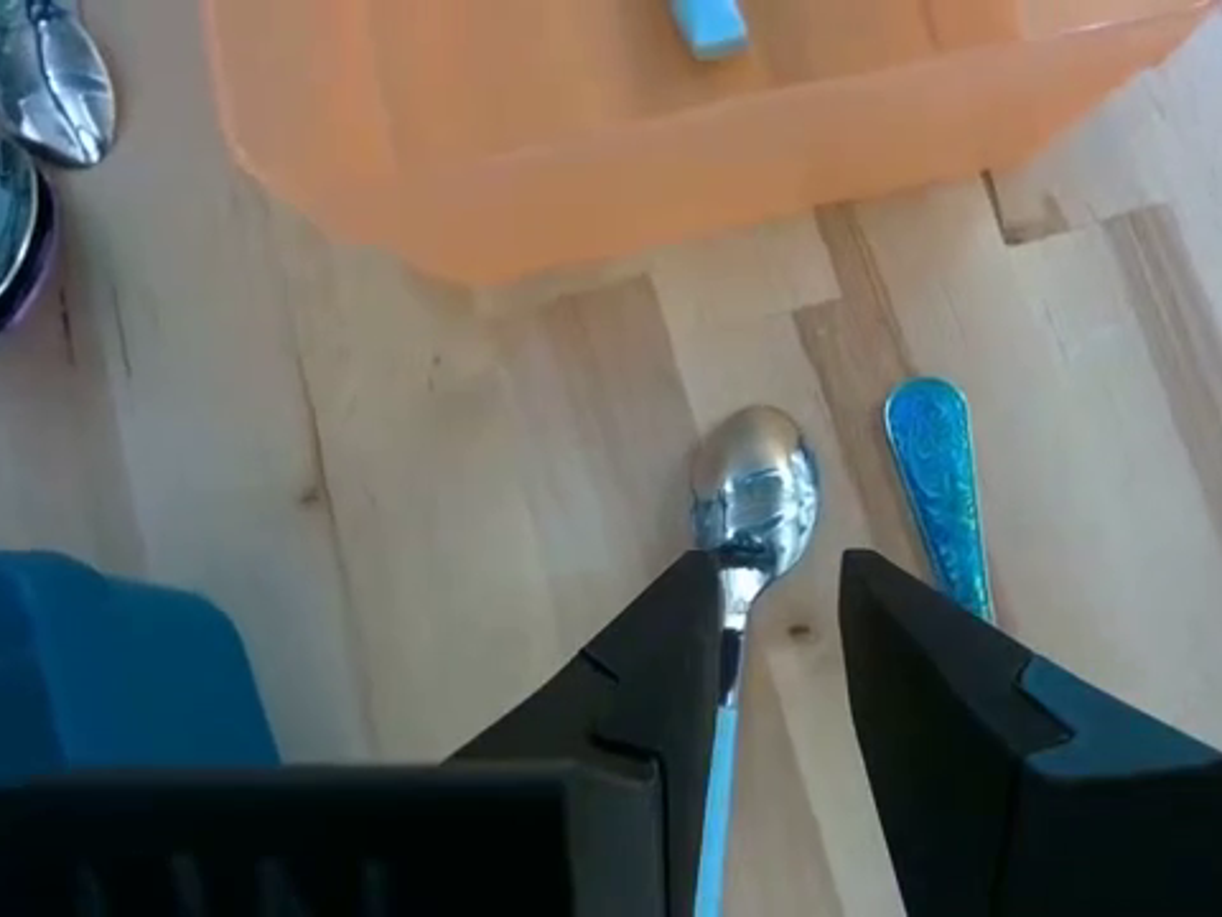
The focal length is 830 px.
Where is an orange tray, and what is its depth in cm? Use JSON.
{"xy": [635, 136], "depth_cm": 14.0}
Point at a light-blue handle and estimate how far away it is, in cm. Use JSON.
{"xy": [930, 419], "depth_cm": 19.7}
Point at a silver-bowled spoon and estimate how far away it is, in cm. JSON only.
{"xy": [36, 54], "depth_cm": 20.7}
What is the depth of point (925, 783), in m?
0.08
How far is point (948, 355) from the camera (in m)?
0.20
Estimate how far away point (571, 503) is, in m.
0.20
